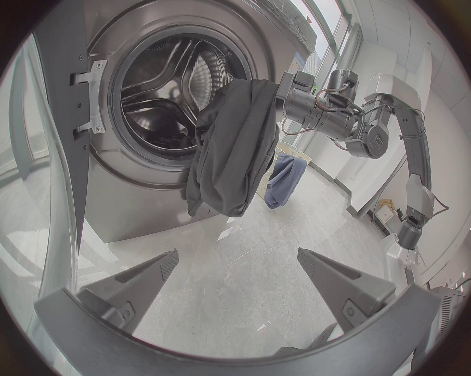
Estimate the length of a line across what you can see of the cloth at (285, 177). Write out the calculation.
Actual span ≈ 30.6 cm
Edges: (274, 208), (293, 156)
Apparent span = √((293 − 274)² + (208 − 156)²) = 55 px
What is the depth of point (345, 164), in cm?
176.9
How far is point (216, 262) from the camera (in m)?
0.370
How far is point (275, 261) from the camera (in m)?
0.447
